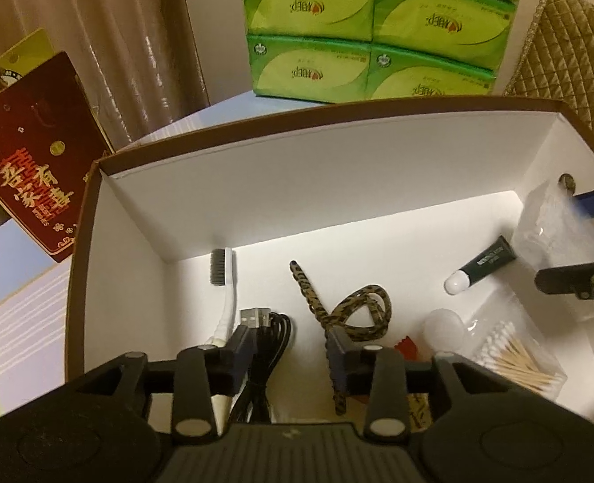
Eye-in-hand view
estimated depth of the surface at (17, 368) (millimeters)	200
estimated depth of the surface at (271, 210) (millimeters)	231
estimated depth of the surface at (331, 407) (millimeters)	194
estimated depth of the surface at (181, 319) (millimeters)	228
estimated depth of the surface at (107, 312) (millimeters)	140
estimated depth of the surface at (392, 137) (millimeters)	194
